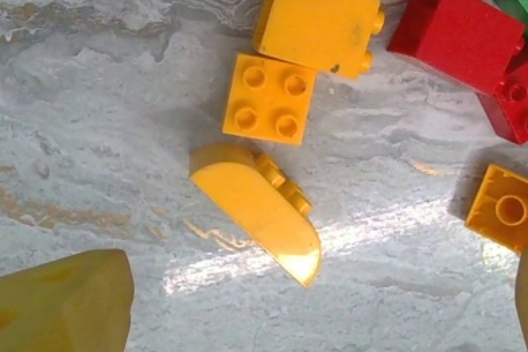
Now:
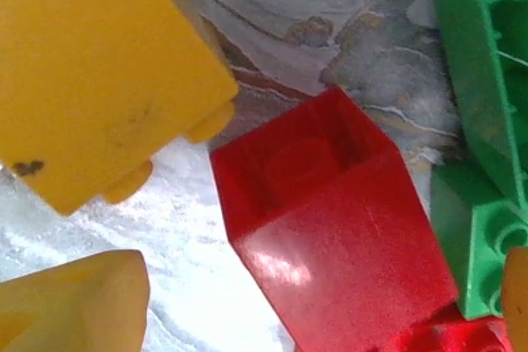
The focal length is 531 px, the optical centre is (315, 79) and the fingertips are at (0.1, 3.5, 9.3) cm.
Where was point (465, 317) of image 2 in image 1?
out of view
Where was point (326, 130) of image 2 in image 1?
[423, 3]
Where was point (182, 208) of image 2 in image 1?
[391, 81]
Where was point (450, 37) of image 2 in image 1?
out of view
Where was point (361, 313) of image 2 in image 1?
[485, 58]
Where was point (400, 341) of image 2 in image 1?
[525, 70]
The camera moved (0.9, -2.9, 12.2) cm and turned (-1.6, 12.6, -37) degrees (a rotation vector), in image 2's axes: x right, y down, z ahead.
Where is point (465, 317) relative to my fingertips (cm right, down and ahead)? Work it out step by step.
Match in image 1: out of view, so can't triangulate
Estimated depth ≈ 12.4 cm
Right of the camera = (x - centre x) × depth / focal length = (465 - 315) × 12.4 / 531 = 3.5 cm
Down from the camera = (y - centre y) × depth / focal length = (317 - 79) × 12.4 / 531 = 5.6 cm
Offset = (right, down, depth) - fingertips = (3.5, 5.6, 12.4) - (0.1, 3.5, 9.3) = (3.4, 2.1, 3.1) cm
Would closing now pinch that exact spot? no
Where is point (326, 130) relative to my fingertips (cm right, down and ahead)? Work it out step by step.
Match in image 1: (423, 3)
Lens distortion: small
With the camera's turn undone = (423, 3) rotated by (1.6, -12.6, 37) degrees = (340, 34)
Disparity in y = 34 - 130 = -96 px
Pixels from centre = 34 - 79 = -45 px
Depth = (focal length × move down - pixels from centre × move ahead) / disparity = (531 × (-2.9) - (-45) × 12.2) / (-96) = (-1539.9 - (-549)) / (-96) = -990.9 / (-96) = 10.3 cm
Right of the camera = (x - centre x) × depth / focal length = (326 - 315) × 10.3 / 531 = 0.2 cm
Down from the camera = (y - centre y) × depth / focal length = (130 - 79) × 10.3 / 531 = 1.0 cm
Offset = (right, down, depth) - fingertips = (0.2, 1.0, 10.3) - (0.1, 3.5, 9.3) = (0.1, -2.5, 1.0) cm
Would closing now pinch that exact spot? no
